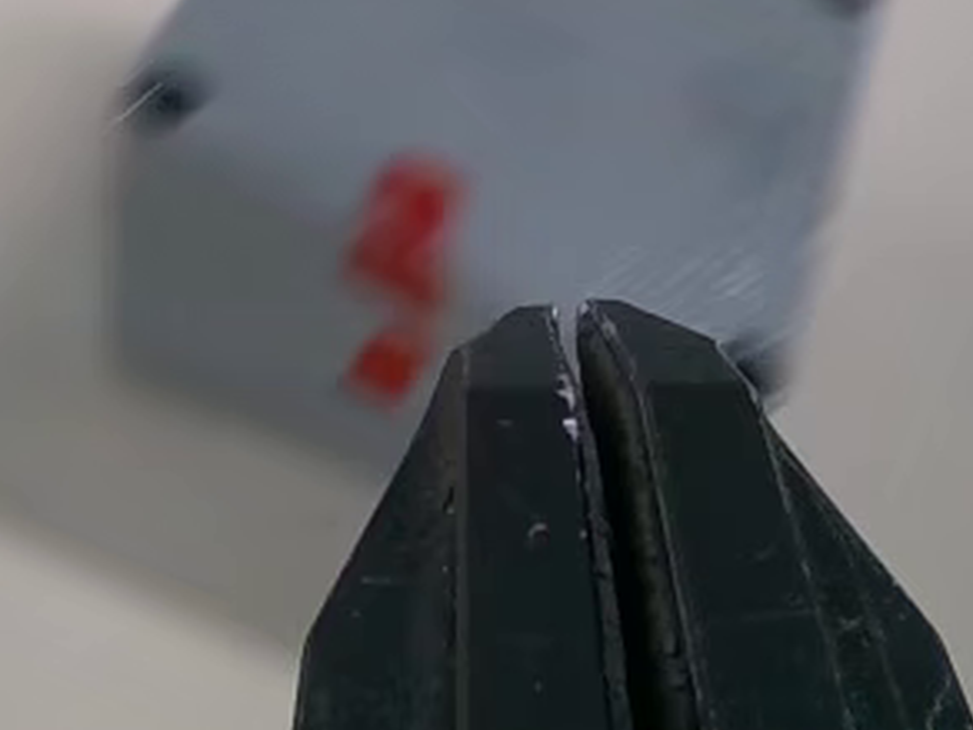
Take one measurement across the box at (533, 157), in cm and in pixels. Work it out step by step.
Physical span ≈ 7.2 cm
Edges: (174, 14), (811, 269)
Apparent span = √((811 - 174)² + (269 - 14)²) = 686 px
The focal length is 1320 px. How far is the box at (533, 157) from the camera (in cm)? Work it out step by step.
Depth = focal length · physical span / apparent span = 1320 · 7.2 / 686 = 13.9 cm
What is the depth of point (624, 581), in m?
0.068
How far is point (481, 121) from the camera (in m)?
0.144
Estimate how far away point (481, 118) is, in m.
0.144
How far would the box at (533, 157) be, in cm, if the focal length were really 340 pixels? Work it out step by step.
Depth = focal length · physical span / apparent span = 340 · 7.2 / 686 = 3.6 cm
